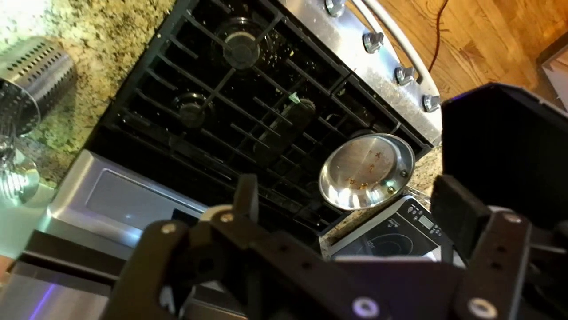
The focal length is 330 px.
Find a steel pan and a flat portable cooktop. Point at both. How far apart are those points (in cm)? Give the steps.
Steel pan: pixel (366, 166), depth ≈ 93.7 cm
Flat portable cooktop: pixel (390, 242), depth ≈ 113.7 cm
Gap in the image plane ≈ 29.9 cm
Depth gap = 113.7 - 93.7 = 20.0 cm
Total distance = √(gap in the image plane² + depth gap²) = √(29.9² + 20.0²) = 36.0 cm
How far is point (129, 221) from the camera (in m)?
0.672
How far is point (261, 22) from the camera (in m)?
0.693
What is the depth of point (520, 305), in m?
0.080
